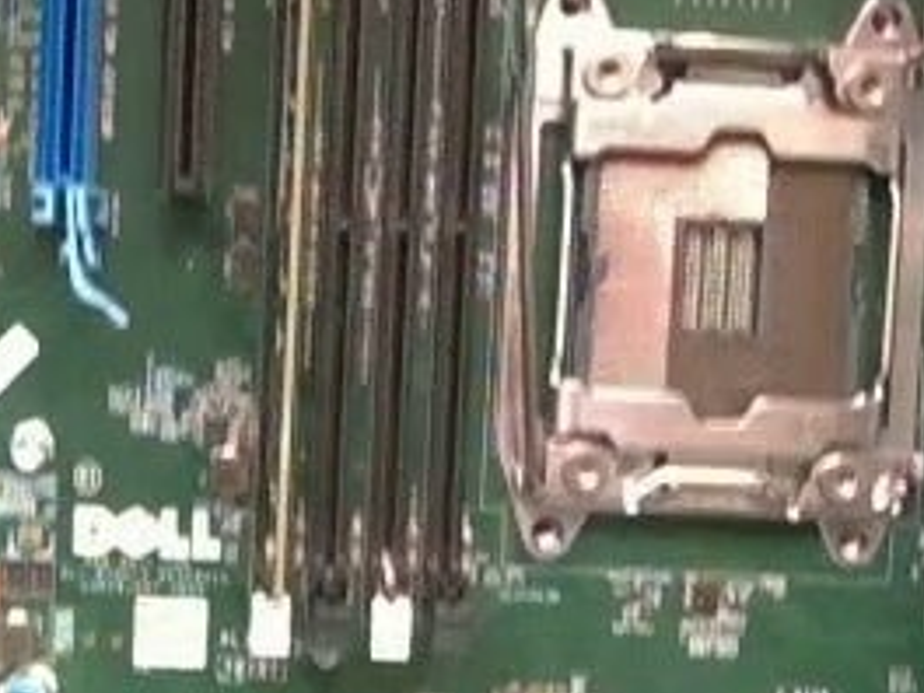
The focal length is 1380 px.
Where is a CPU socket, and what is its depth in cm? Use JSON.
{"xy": [715, 229], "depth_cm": 24.5}
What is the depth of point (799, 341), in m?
0.246
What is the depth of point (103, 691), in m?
0.250
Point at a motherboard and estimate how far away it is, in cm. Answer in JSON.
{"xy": [355, 211], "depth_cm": 24.3}
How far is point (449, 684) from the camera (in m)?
0.251
